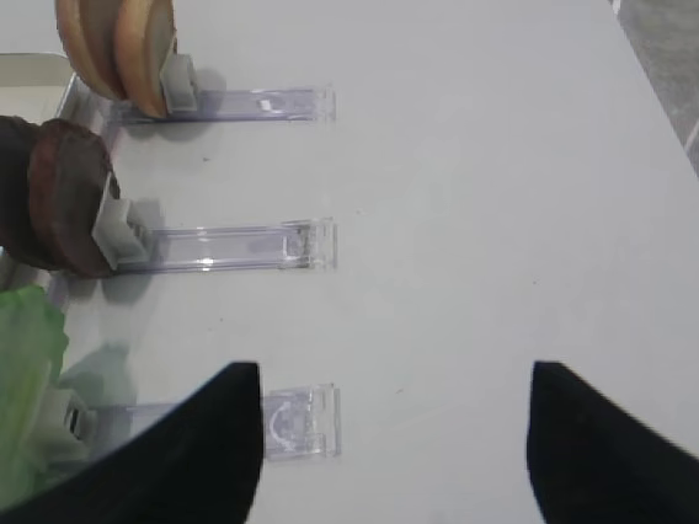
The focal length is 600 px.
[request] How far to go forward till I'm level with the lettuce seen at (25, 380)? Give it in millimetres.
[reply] 108 millimetres forward.
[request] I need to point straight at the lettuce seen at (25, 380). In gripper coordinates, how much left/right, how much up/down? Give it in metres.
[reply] 0.149 metres left and 0.061 metres down.
